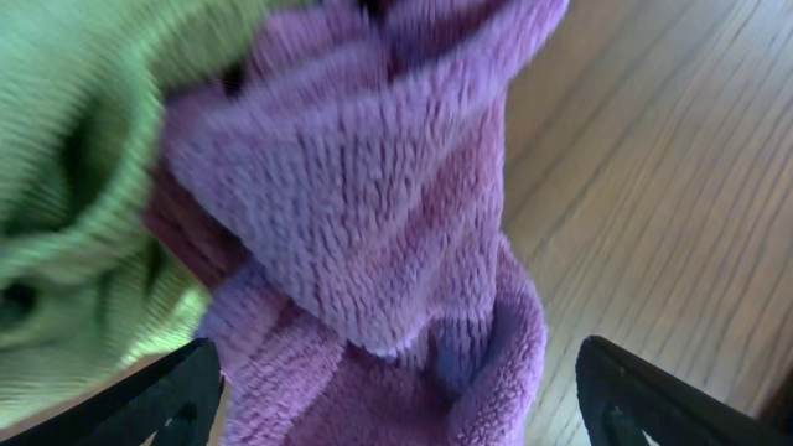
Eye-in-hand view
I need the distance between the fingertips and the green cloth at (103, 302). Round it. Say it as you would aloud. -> Eight centimetres.
